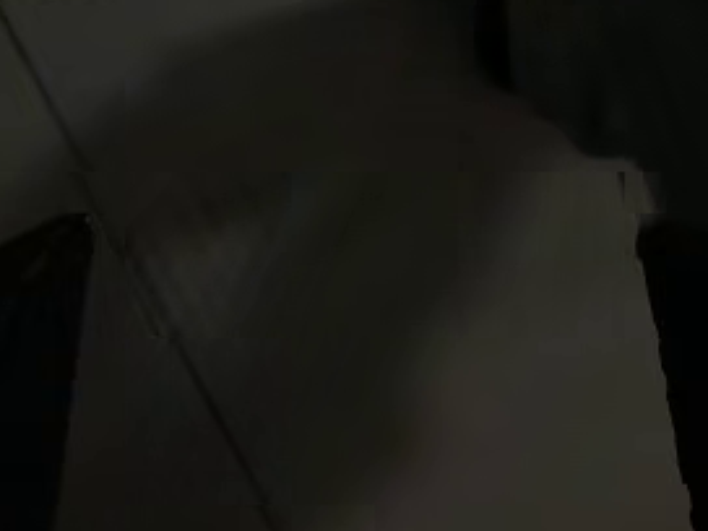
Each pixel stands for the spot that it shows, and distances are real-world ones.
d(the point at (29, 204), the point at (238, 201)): 126 millimeters
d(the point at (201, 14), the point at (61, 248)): 497 millimeters
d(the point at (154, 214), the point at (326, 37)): 151 millimeters
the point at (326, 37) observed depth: 578 millimeters
